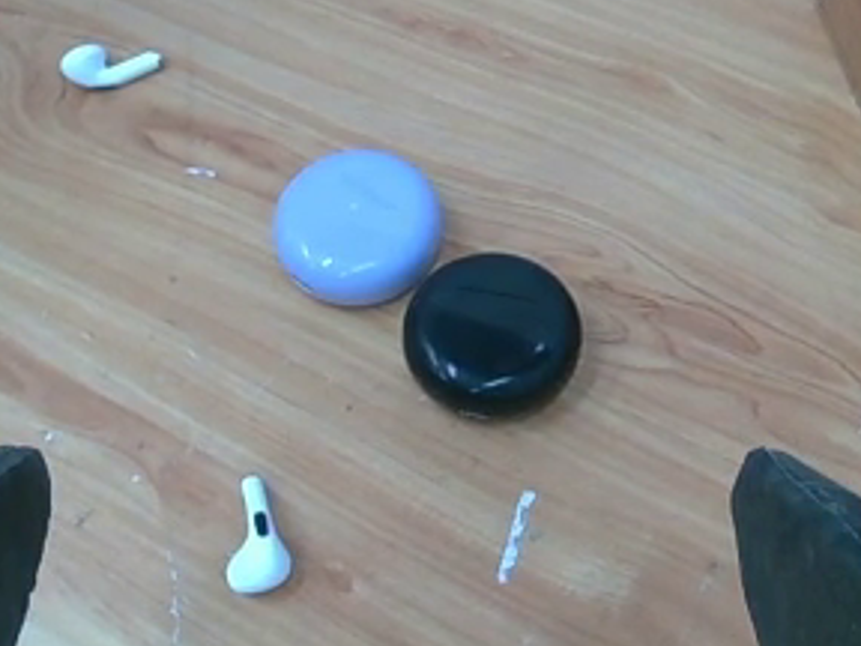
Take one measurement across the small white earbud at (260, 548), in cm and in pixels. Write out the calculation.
Physical size ≈ 3.1 cm
Edge pixels: (260, 480), (260, 593)
Size in the image = 593 - 480 = 113 px
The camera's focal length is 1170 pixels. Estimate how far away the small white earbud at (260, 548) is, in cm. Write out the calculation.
Depth = focal length · physical size / size in the image = 1170 · 3.1 / 113 = 32.1 cm
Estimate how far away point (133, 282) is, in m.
0.35
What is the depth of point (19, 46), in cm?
40.4
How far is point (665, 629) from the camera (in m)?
0.29
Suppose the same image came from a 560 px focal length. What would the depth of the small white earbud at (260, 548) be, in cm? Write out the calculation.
Depth = focal length · physical size / size in the image = 560 · 3.1 / 113 = 15.4 cm
